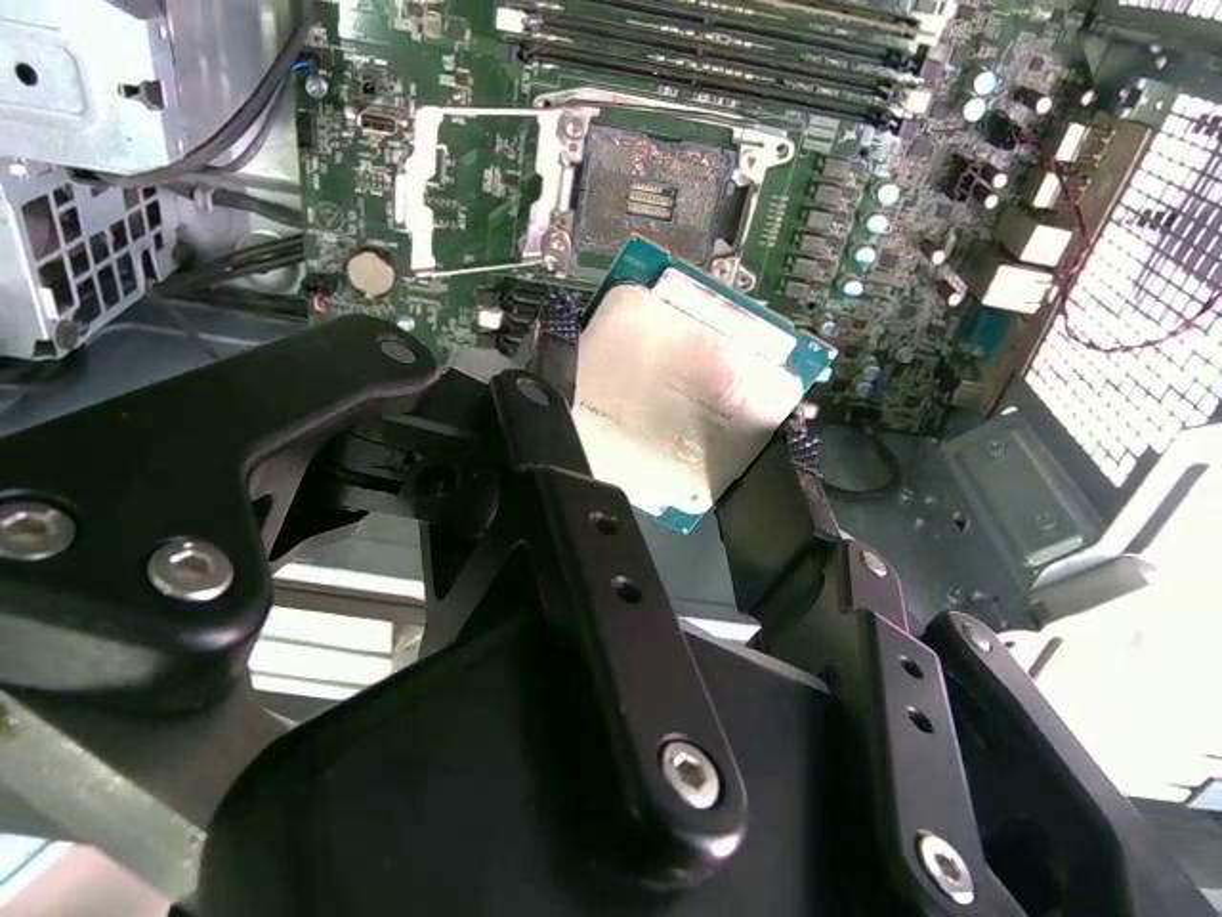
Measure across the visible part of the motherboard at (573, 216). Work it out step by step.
Actual size ≈ 30.3 cm
Endpoints: (308, 216), (1064, 216)
Apparent size = 1064 - 308 = 756 px
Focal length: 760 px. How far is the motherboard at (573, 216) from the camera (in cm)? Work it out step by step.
Distance from the camera = focal length · actual size / apparent size = 760 · 30.3 / 756 = 30.5 cm
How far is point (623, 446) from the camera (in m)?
0.151
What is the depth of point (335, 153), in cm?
30.2
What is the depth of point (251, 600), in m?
0.062
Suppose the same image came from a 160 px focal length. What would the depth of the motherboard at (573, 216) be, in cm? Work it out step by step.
Distance from the camera = focal length · actual size / apparent size = 160 · 30.3 / 756 = 6.4 cm
